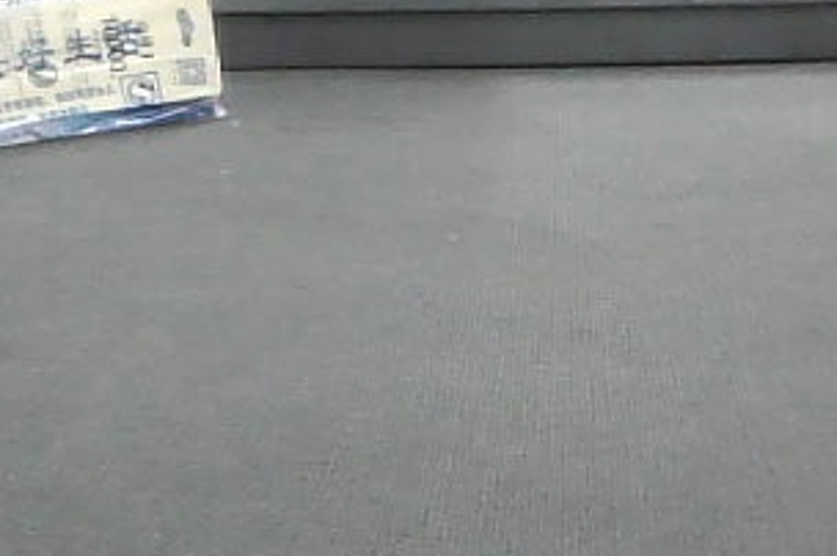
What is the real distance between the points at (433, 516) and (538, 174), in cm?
37.8
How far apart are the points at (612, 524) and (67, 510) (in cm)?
15.8
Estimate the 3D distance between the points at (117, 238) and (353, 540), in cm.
33.2
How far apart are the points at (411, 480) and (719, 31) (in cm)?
67.2
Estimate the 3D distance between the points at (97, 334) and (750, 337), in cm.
25.2
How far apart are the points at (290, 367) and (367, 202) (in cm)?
21.8
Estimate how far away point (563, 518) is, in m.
0.388
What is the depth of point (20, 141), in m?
0.811
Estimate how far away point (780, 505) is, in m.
0.391
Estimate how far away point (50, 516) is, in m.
0.390
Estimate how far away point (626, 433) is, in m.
0.442
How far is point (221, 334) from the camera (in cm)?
52.3
